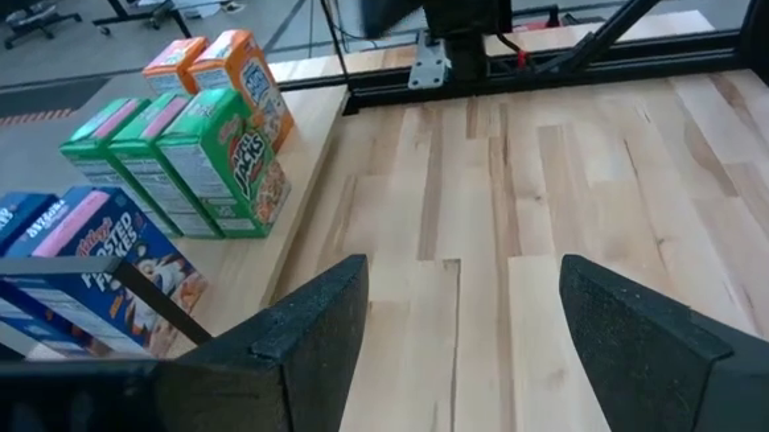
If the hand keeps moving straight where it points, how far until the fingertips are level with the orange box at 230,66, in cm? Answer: 35.0
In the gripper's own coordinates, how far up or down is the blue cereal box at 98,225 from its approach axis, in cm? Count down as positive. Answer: 5.8
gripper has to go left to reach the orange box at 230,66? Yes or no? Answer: Yes
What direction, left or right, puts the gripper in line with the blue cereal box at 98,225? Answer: left
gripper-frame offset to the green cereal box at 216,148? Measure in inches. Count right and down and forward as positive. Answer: -7.1, 1.0, 9.4
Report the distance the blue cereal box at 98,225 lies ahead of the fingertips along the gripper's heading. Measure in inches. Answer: 6.4
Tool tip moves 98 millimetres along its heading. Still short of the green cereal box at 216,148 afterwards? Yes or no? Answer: Yes
